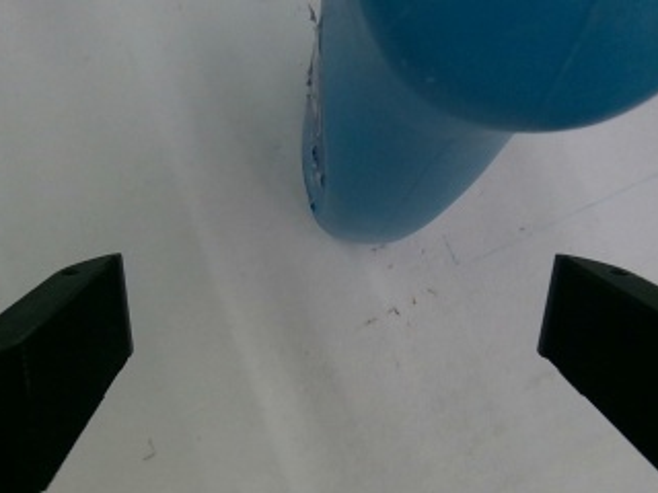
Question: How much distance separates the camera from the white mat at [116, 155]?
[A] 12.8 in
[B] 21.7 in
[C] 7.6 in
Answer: C

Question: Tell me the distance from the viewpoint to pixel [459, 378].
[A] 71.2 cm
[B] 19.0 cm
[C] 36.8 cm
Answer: B

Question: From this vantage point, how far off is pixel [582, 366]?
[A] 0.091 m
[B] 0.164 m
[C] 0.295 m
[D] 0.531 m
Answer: A

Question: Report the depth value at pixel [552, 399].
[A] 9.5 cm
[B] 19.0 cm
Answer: B

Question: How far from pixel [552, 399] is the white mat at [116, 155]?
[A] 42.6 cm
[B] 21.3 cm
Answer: B

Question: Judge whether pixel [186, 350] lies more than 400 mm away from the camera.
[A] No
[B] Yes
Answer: A

